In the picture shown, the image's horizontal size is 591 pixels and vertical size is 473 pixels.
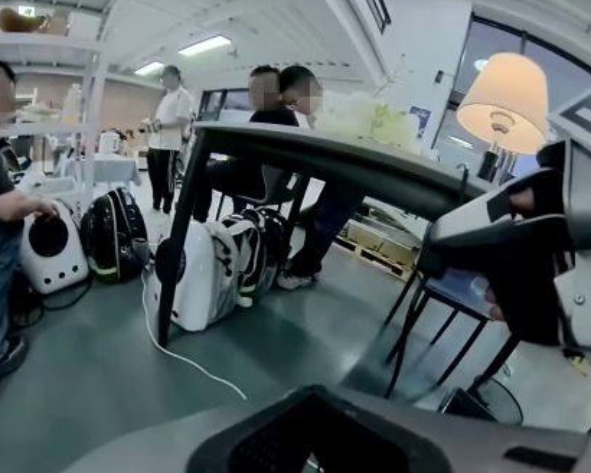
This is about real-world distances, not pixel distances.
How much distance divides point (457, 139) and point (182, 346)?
4045mm

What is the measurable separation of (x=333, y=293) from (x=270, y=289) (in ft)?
1.423

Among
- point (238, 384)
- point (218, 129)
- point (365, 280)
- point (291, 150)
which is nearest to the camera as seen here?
point (291, 150)

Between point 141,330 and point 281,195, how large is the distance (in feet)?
3.584

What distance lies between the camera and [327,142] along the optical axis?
0.951 ft

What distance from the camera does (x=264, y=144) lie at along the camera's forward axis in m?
0.400

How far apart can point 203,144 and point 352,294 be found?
4.224 feet

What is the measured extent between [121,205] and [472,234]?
125.1 centimetres

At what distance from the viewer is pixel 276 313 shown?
1041mm

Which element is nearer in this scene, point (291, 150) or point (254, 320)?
point (291, 150)

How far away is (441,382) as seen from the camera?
784 millimetres

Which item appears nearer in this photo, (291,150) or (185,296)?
(291,150)

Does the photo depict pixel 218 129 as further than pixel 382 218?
No

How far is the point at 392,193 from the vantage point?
285mm

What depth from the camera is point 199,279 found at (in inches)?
29.17

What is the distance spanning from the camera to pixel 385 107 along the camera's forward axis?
28.2 cm

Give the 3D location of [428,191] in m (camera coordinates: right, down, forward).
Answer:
(0.164, -0.062, 0.250)

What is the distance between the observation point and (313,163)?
350 millimetres

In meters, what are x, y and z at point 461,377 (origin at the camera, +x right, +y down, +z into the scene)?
(0.940, 0.747, 0.863)

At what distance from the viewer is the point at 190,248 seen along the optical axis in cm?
74.1

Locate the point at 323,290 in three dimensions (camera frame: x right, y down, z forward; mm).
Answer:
(186, 354, 1400)

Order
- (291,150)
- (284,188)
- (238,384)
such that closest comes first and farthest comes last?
(291,150)
(238,384)
(284,188)

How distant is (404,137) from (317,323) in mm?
961
